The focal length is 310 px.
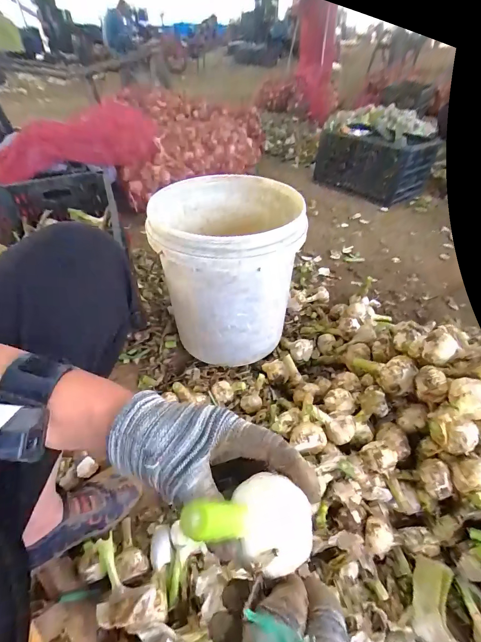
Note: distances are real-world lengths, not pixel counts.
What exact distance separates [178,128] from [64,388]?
1285mm

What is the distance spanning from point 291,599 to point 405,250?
3.762 ft

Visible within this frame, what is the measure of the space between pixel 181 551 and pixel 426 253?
1.120 m

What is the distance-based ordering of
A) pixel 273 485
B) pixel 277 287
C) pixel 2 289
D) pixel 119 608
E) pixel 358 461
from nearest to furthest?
pixel 273 485 → pixel 2 289 → pixel 119 608 → pixel 358 461 → pixel 277 287

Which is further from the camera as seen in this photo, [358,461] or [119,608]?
[358,461]

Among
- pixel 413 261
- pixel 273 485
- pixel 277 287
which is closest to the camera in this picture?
pixel 273 485

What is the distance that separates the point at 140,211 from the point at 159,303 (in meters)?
0.526

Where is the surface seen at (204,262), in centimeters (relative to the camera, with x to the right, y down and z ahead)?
(-5.7, -9.3, 49.6)

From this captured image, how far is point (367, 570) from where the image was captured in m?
0.440

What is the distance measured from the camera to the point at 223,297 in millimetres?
556

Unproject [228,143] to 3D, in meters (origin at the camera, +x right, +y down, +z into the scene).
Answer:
(-0.049, -0.749, 1.319)

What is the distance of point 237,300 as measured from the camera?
56.3 cm

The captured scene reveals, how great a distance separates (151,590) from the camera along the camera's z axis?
391 mm

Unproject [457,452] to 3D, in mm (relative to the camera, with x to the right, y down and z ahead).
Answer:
(328, 197, 468)

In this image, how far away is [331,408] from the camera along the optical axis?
21.80 inches

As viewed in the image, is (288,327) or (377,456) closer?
(377,456)

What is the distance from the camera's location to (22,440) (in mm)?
186

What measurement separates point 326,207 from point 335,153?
29.7cm

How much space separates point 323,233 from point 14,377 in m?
1.152

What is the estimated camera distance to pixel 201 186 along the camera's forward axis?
678 millimetres

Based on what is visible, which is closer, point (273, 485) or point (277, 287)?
point (273, 485)

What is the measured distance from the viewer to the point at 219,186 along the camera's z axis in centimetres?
69.0

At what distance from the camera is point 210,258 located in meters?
0.487
